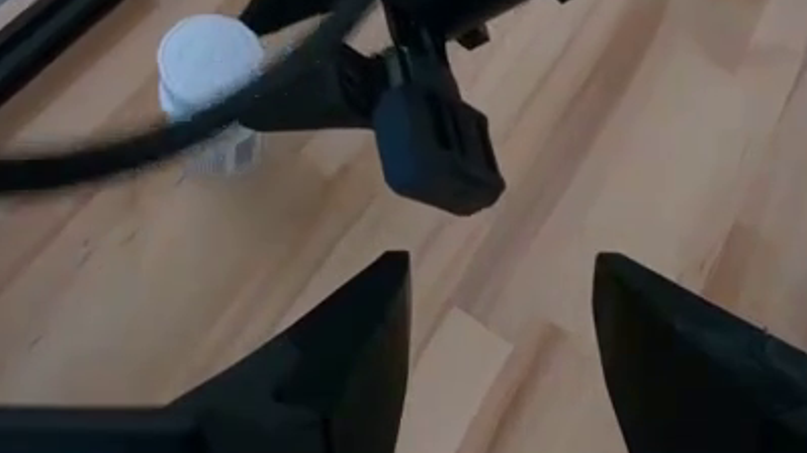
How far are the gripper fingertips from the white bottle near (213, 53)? roughly 8.4 inches
